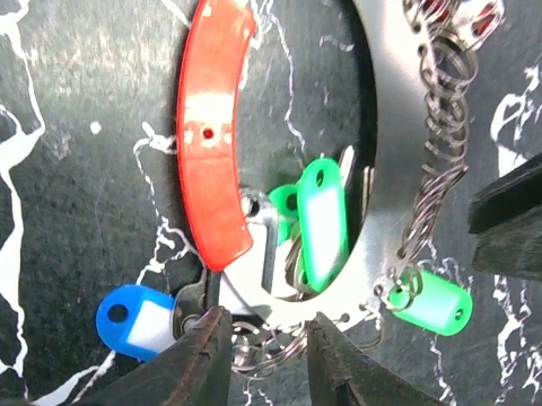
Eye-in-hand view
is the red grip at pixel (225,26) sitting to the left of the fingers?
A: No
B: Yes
B
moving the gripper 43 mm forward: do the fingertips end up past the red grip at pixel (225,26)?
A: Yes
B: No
B
